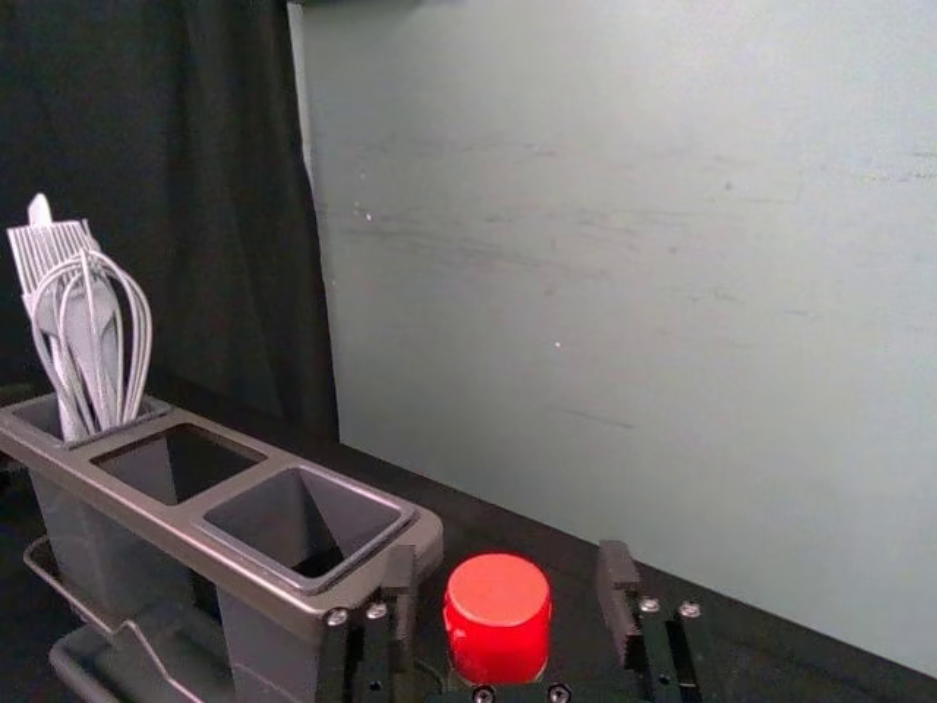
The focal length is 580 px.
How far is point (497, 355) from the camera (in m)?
0.815
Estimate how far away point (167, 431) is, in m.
0.268
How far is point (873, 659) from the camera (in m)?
0.344
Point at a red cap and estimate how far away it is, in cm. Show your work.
Pixel: (495, 611)
Opposite edges: (444, 618), (548, 618)
Size in the image = 548 - 444 = 104 px
Actual size ≈ 2.9 cm
Distance from the camera = focal length * actual size / size in the image = 580 * 2.9 / 104 = 16.2 cm
